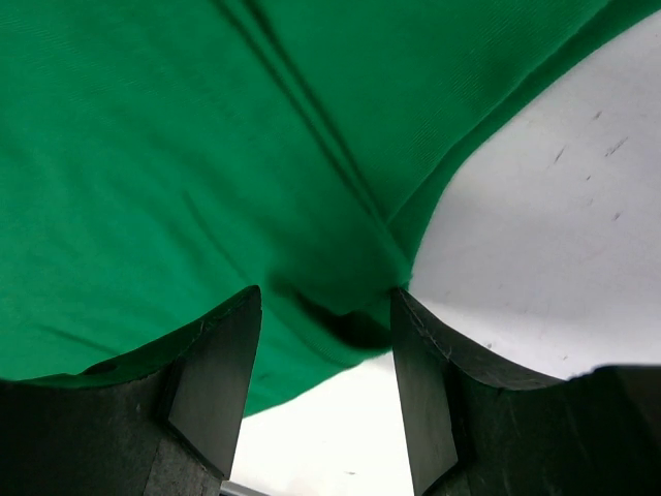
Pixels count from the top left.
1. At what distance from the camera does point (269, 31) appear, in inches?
3.7
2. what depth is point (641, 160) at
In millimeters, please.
110
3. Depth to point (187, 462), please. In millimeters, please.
79
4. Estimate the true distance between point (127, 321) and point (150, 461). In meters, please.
0.149
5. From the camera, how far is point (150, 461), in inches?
2.6
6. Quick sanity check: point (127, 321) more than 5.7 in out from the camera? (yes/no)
yes
